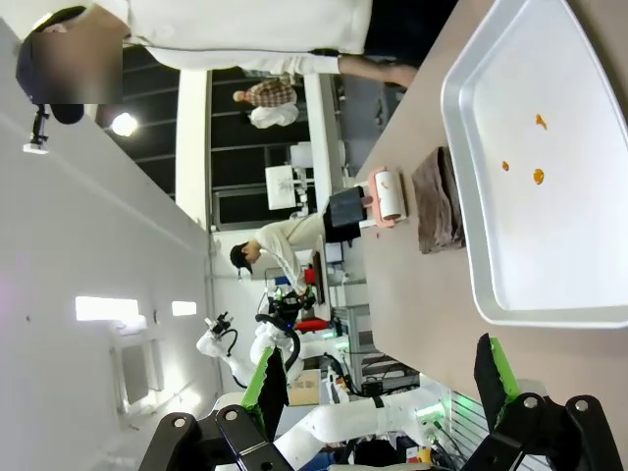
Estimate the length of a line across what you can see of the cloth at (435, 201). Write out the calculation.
Actual span ~ 16.3 cm
Endpoints: (430, 155), (442, 250)
Span in pixels = sqrt((442 - 430)**2 + (250 - 155)**2) = 96 px
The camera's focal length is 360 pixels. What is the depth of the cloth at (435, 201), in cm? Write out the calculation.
Distance = focal length * actual span / span in pixels = 360 * 16.3 / 96 = 61.1 cm
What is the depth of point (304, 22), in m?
0.592
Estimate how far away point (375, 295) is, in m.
1.099
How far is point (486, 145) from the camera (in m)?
0.427
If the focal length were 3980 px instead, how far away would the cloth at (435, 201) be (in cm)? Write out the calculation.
Distance = focal length * actual span / span in pixels = 3980 * 16.3 / 96 = 675.8 cm
